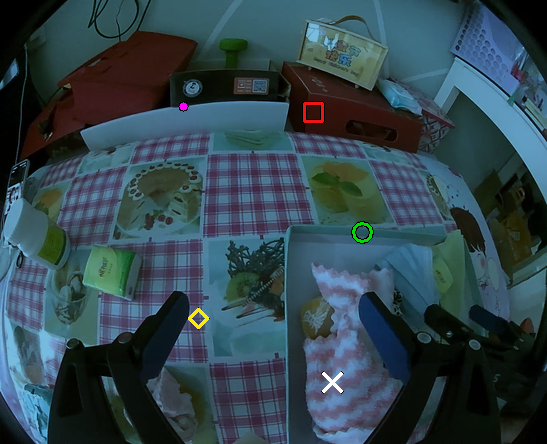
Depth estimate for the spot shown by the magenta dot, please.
The spot shown by the magenta dot sits about 272mm away.
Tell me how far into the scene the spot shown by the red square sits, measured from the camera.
Approximately 348mm.
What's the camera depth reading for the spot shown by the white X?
Looks like 121mm.
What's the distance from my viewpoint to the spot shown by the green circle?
The spot shown by the green circle sits about 211mm away.
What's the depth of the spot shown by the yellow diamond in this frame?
Looks like 174mm.
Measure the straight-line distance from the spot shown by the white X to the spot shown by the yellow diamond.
Looks like 128mm.
